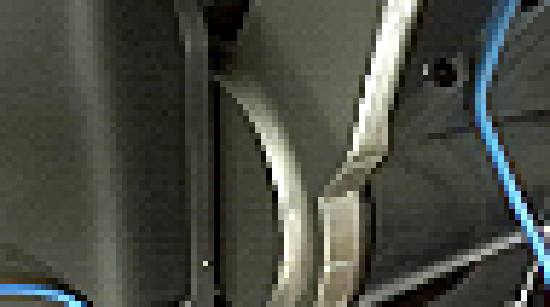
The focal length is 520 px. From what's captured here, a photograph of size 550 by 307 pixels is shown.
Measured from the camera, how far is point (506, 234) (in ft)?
0.79

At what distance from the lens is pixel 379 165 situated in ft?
0.61

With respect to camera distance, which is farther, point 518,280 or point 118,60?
point 518,280

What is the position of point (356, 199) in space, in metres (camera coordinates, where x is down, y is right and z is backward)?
(0.016, 0.028, -0.186)

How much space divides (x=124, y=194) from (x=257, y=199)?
0.07 m

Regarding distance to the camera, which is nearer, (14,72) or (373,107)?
(373,107)

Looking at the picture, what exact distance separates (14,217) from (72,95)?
2.18 inches

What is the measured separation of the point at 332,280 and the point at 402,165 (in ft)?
0.16

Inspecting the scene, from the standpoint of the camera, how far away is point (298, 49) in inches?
7.08

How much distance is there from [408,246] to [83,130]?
0.14 metres

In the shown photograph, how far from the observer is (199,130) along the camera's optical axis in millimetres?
204

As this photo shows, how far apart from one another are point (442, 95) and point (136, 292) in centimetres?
16.2

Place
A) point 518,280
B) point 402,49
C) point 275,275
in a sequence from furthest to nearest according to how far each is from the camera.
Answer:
point 518,280 → point 275,275 → point 402,49

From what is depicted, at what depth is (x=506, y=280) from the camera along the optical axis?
41.2cm

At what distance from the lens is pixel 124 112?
8.56 inches

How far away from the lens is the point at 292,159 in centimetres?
18.6

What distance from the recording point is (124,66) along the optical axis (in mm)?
212

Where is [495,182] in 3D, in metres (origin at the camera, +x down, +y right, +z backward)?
(0.012, 0.090, -0.220)

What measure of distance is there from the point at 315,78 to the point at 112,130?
0.10 m

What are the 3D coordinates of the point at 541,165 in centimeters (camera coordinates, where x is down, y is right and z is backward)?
(0.5, 11.8, -23.7)

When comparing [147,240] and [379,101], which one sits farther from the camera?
[147,240]

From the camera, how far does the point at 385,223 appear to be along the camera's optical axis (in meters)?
0.19

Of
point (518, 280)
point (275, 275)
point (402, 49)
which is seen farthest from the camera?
point (518, 280)
